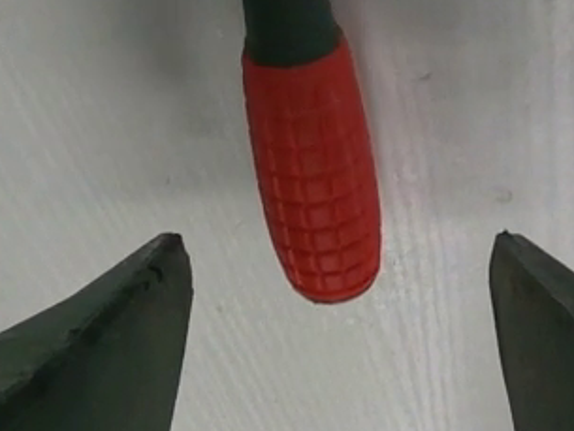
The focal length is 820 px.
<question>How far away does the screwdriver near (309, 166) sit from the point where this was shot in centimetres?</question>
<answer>15.0</answer>
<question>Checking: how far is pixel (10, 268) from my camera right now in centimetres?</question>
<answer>20.0</answer>
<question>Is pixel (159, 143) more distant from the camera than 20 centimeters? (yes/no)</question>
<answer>No.</answer>
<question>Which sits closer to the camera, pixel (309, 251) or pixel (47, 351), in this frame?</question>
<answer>pixel (47, 351)</answer>
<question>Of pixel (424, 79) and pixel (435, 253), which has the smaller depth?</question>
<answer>pixel (424, 79)</answer>
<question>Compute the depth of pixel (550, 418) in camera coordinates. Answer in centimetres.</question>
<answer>10.7</answer>
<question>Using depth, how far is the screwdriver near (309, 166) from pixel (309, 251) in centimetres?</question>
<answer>1.9</answer>
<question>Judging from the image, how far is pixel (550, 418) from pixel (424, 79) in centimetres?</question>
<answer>7.2</answer>
